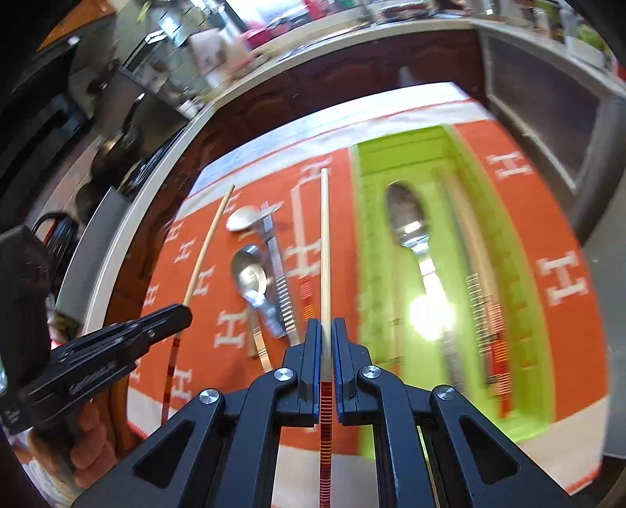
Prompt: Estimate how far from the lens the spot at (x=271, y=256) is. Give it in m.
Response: 0.281 meters

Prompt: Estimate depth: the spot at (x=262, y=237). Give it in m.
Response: 0.305 meters

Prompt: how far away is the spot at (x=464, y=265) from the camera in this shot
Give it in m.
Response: 0.181 meters

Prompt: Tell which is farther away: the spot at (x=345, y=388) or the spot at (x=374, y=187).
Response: the spot at (x=374, y=187)

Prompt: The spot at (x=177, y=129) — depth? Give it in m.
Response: 0.779 meters

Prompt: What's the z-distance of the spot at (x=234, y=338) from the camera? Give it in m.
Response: 0.252 meters

